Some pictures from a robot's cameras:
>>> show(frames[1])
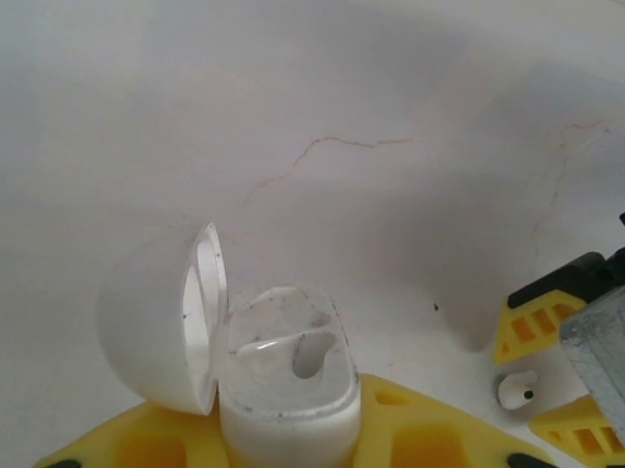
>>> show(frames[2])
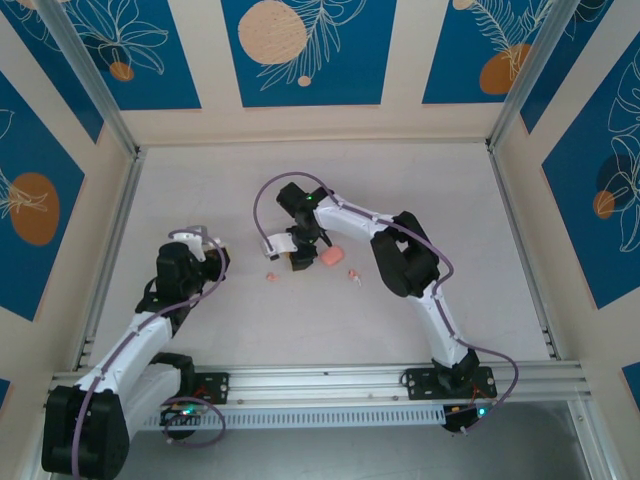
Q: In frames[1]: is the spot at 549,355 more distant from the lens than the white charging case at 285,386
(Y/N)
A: Y
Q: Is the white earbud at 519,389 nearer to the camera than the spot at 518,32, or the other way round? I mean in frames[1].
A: white earbud at 519,389
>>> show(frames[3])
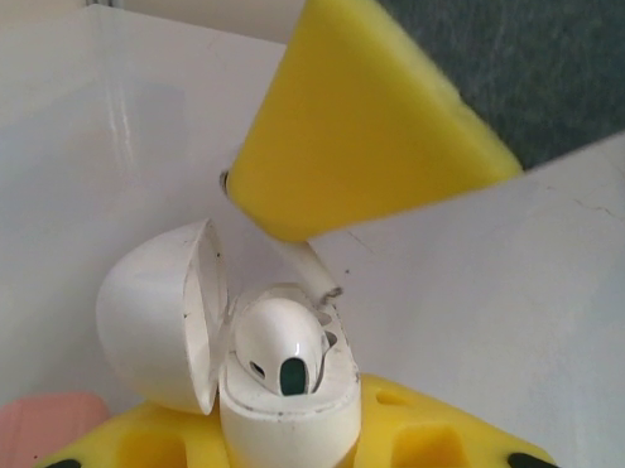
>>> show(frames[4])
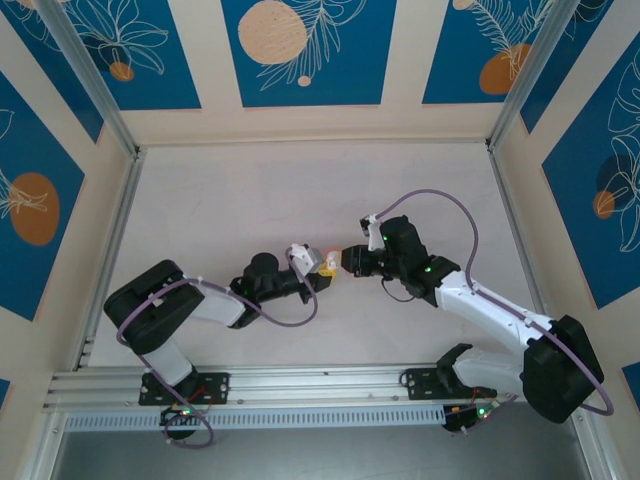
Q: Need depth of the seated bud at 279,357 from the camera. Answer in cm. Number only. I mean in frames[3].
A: 6.6
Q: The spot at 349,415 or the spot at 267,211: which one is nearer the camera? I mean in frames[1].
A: spot at 349,415
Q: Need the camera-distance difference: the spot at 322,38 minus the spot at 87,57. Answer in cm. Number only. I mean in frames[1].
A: 8.8
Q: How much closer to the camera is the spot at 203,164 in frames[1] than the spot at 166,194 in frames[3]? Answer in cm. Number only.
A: 8.8
